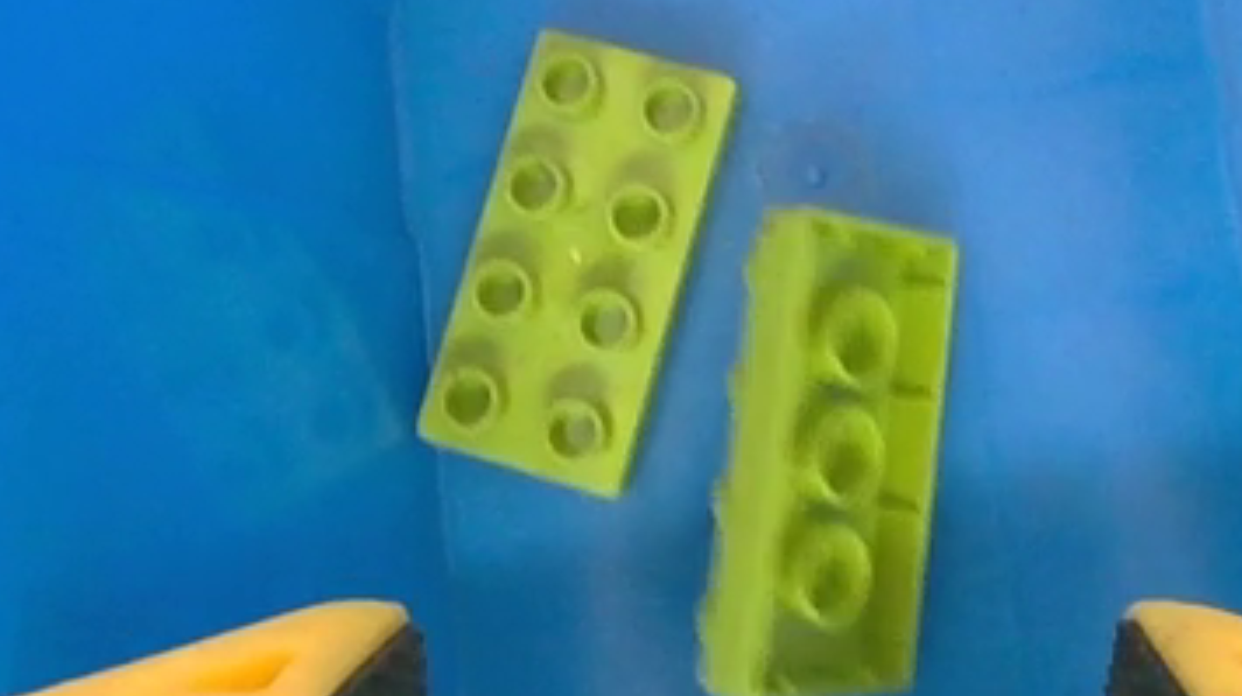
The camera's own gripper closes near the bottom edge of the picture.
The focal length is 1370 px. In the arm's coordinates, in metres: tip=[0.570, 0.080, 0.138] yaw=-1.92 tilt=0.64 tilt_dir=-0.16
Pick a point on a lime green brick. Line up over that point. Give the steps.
Lime green brick: pixel (844, 351)
Spot straight below the gripper: (853, 537)
Offset right in the image: about 0.000 m
Offset up in the image: about 0.023 m
Image right, in the arm's axes = (cos(yaw), sin(yaw)) = (cos(-1.92), sin(-1.92)) = (-0.342, -0.940)
Image up, in the arm's axes = (-sin(yaw), cos(yaw)) = (0.940, -0.342)
Move = offset right * image right + offset up * image up = 0.000 * (-0.342, -0.940) + 0.023 * (0.940, -0.342) = (0.022, -0.008) m
New position = tip + move = (0.570, 0.080) + (0.022, -0.008) = (0.592, 0.072) m
Length of the move = sqrt(0.022^2 + (-0.008)^2) = 0.023 m
Lined up before the move (within 0.02 m)? 0.023 >= 0.02, so no
